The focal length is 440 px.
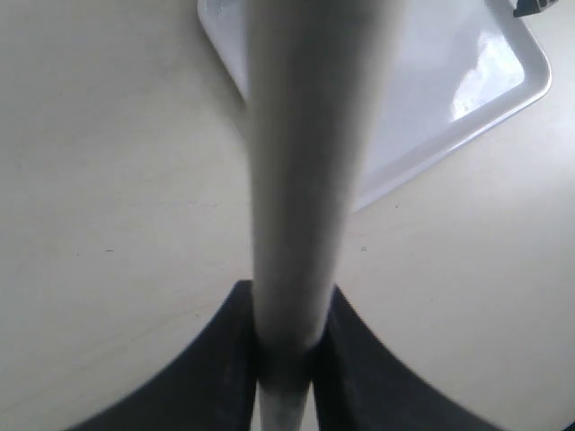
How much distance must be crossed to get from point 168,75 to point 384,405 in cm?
28.2

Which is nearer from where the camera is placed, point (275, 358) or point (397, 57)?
point (275, 358)

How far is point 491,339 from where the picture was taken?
334 millimetres

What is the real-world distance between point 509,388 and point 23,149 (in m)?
0.372

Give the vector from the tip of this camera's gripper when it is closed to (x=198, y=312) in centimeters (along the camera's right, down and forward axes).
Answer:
(-5.8, 4.2, 16.2)

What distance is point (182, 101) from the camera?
0.305 metres

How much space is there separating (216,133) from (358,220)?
0.392ft

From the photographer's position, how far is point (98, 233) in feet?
0.901

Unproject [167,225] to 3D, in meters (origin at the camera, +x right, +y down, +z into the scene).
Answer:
(-0.077, 0.019, 0.286)

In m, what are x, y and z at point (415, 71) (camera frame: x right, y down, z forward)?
(0.104, -0.101, 0.359)

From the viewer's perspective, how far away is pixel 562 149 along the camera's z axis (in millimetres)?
386

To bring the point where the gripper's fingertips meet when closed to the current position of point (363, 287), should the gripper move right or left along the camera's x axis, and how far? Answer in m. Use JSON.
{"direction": "right", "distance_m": 0.053}

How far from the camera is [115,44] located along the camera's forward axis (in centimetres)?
30.0

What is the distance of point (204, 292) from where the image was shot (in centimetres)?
28.5

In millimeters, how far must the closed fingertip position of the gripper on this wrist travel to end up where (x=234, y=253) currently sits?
179

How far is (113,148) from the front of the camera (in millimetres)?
287

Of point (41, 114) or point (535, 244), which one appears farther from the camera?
point (535, 244)

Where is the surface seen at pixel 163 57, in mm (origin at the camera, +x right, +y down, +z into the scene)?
(-84, -95, 307)

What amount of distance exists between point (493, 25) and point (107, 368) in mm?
400

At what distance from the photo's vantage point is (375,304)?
31.4cm

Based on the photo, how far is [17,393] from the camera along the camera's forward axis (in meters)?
0.248

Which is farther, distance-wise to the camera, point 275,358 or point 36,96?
point 36,96

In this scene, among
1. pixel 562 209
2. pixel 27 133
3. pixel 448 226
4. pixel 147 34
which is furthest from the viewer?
pixel 562 209

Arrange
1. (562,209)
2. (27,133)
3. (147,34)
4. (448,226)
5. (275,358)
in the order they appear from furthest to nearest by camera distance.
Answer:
(562,209), (448,226), (147,34), (27,133), (275,358)

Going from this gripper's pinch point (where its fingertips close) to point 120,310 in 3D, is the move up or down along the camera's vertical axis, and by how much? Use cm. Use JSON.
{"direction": "down", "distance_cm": 3.8}

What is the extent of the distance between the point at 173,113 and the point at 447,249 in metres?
0.225

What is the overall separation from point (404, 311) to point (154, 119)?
220 millimetres
